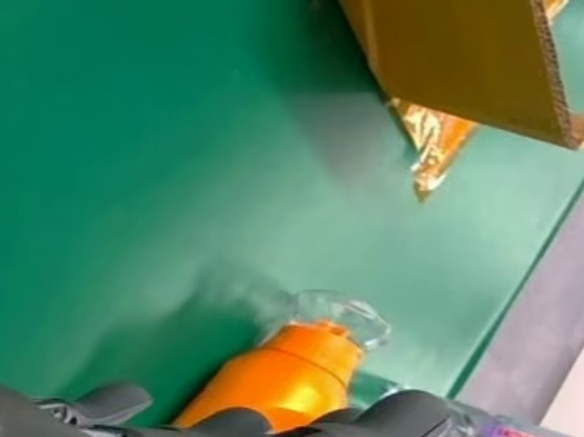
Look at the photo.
<question>What is the depth value of the green mat at (x=51, y=157)?</question>
<answer>Approx. 26.9cm.</answer>
<question>How far does the orange bottle at (x=275, y=382) lie from the point of view of this shot?</question>
<answer>Approx. 34.0cm.</answer>
<question>Which is nearer to us in this shot, point (x=91, y=277) or point (x=481, y=290)?</question>
<answer>Point (x=91, y=277).</answer>
<question>For point (x=523, y=77) and point (x=5, y=243), which is farther from the camera?</question>
<answer>Point (x=523, y=77).</answer>
<question>Please report the distance between the lens and point (x=136, y=108).</question>
<answer>Approx. 29.9cm.</answer>
